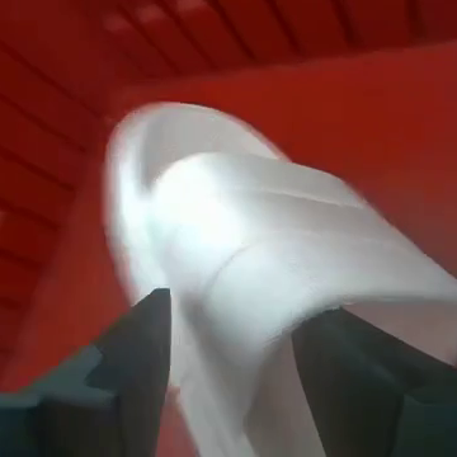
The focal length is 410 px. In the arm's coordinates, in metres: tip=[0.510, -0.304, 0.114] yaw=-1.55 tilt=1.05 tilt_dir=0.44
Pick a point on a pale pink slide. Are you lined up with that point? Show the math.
Pale pink slide: at (283, 286)
Spot straight below the gripper: (238, 300)
Error right in the picture: about 0.014 m
Error up in the picture: about 0.000 m
Picture right, in the arm's axes = (cos(yaw), sin(yaw)) = (cos(-1.55), sin(-1.55)) = (0.021, -1.000)
Picture up, in the arm's axes = (-sin(yaw), cos(yaw)) = (1.000, 0.021)
Move = error right * picture right + error up * picture up = 0.014 * (0.021, -1.000) + 0.000 * (1.000, 0.021) = (0.000, -0.014) m
Target = tip + move = (0.510, -0.304) + (0.000, -0.014) = (0.510, -0.318) m
Length of the move = sqrt(0.000^2 + (-0.014)^2) = 0.014 m
Lined up (within 0.02 m)? 0.014 < 0.02, so yes
